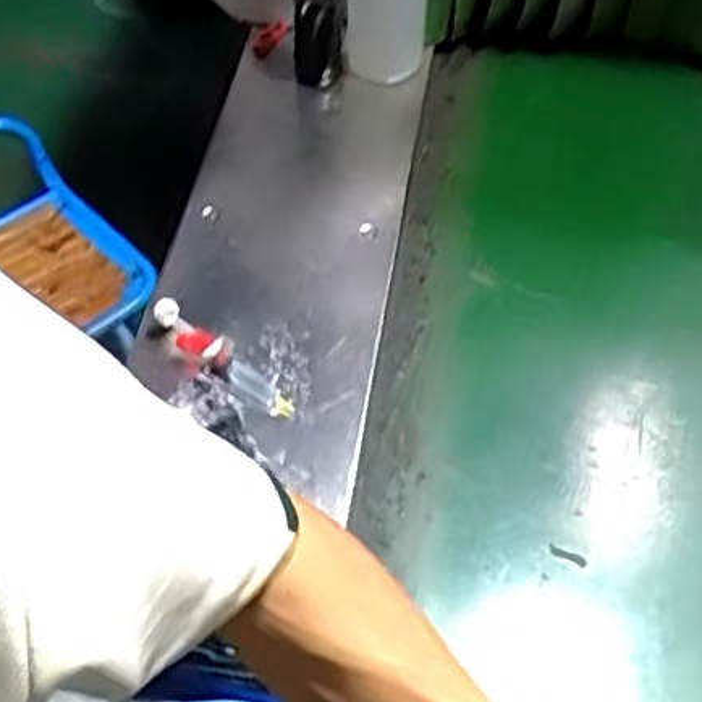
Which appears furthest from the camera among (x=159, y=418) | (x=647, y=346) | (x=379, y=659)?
(x=647, y=346)

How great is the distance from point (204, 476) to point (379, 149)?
89.7 centimetres

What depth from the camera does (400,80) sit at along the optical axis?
119.4 centimetres

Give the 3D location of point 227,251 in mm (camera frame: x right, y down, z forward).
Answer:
(-136, -109, 1064)

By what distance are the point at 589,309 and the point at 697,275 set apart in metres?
0.128

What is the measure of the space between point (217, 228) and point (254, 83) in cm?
25.3

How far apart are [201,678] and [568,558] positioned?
0.332 m

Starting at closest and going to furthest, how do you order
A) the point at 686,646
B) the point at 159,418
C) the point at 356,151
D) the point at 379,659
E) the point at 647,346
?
the point at 159,418, the point at 379,659, the point at 686,646, the point at 647,346, the point at 356,151

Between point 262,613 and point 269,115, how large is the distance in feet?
3.018

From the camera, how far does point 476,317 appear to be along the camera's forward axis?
3.719ft

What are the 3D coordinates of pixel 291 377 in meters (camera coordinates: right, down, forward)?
(-0.057, 0.026, 0.940)

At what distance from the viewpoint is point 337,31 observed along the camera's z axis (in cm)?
116.5

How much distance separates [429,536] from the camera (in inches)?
35.28

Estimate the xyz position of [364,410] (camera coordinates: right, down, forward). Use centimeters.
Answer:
(1.3, 5.7, 93.7)

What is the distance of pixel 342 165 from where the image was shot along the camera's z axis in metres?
1.221

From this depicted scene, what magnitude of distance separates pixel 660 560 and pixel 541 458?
14.1 cm

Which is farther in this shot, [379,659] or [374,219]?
[374,219]

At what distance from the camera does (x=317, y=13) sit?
115.9cm

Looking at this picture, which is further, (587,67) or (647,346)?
(587,67)

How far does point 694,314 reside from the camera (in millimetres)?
1025

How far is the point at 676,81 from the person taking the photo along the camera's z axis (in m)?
1.205

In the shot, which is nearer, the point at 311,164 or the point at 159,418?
the point at 159,418

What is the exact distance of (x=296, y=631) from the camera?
42.3 cm
